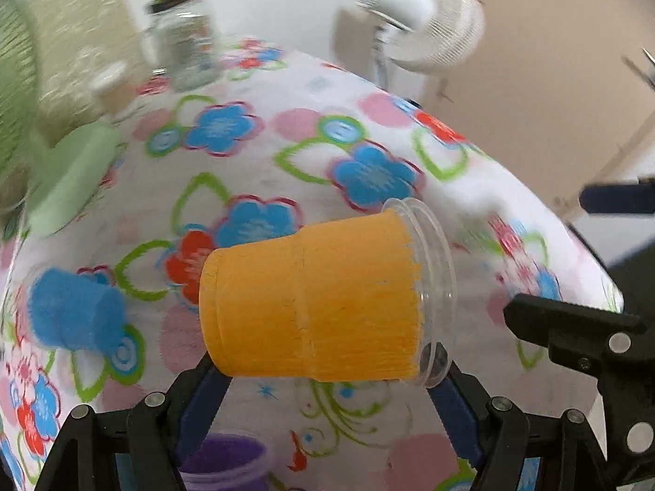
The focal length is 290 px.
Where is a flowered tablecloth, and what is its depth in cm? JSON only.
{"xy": [276, 174], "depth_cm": 24.5}
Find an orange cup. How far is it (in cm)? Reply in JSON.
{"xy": [318, 297], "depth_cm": 8.5}
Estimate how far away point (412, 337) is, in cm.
8.2
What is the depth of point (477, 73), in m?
0.853
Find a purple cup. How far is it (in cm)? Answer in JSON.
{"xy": [230, 481], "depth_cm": 10.5}
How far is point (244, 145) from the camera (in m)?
0.259
